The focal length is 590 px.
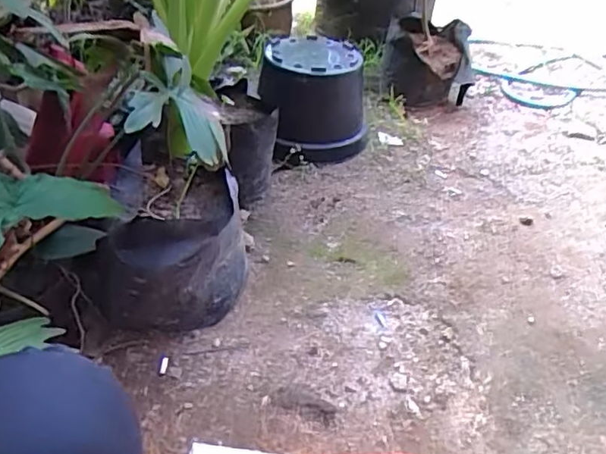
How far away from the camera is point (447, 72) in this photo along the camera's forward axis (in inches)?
64.04

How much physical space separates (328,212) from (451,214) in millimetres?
278

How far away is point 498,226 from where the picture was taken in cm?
127.9

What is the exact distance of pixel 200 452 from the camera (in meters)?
0.817

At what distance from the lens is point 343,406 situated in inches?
35.46

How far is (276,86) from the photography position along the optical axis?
1.287m

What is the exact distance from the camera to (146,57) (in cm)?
74.7

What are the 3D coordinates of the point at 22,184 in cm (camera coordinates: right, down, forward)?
(-33.7, -5.1, 70.5)

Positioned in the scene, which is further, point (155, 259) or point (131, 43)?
point (155, 259)

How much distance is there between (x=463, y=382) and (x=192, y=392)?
1.395 feet

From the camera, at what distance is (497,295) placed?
1098mm

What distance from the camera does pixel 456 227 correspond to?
1.264 meters

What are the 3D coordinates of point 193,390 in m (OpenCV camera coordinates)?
(-0.166, 0.247, 0.908)

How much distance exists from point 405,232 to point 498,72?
35.67 inches

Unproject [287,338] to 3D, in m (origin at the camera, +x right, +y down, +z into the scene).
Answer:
(-0.026, 0.186, 0.994)

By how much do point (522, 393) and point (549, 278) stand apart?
298mm

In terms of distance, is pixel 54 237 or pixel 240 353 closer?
pixel 54 237

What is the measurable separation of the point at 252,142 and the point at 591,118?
1070mm

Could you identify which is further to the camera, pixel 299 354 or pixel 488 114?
pixel 488 114

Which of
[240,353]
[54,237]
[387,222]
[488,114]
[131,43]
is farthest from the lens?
[488,114]

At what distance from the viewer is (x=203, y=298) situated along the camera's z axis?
3.153ft

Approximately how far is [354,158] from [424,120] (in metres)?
0.292

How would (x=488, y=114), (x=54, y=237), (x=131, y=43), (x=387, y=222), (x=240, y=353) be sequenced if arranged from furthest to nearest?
(x=488, y=114) > (x=387, y=222) > (x=240, y=353) > (x=54, y=237) > (x=131, y=43)
